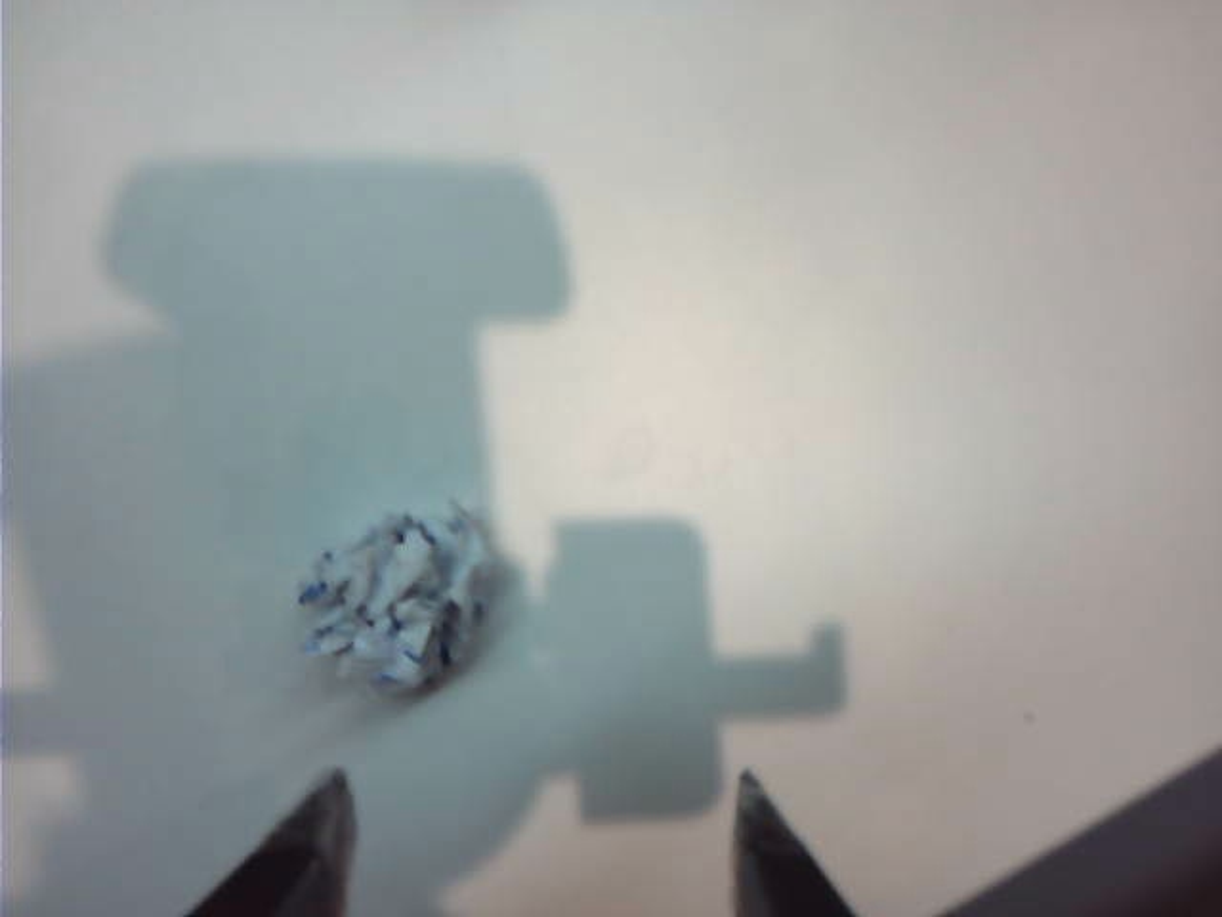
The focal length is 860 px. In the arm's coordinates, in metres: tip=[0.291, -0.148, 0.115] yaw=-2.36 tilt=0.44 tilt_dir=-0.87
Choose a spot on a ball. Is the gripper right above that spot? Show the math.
Ball: pixel (398, 598)
Spot straight below the gripper: (566, 612)
Error right in the image ≈ -0.030 m
Error up in the image ≈ 0.008 m
Image right, in the arm's axes = (cos(yaw), sin(yaw)) = (cos(-2.36), sin(-2.36)) = (-0.710, -0.704)
Image up, in the arm's axes = (-sin(yaw), cos(yaw)) = (0.704, -0.710)
Move = error right × image right + error up × image up = -0.030 × (-0.710, -0.704) + 0.008 × (0.704, -0.710) = (0.027, 0.015) m
Target = tip + move = (0.291, -0.148) + (0.027, 0.015) = (0.318, -0.133) m
Distance to move = √(0.027² + 0.015²) = 0.031 m
Lined up (within 0.02 m)? 0.031 ≥ 0.02, so no
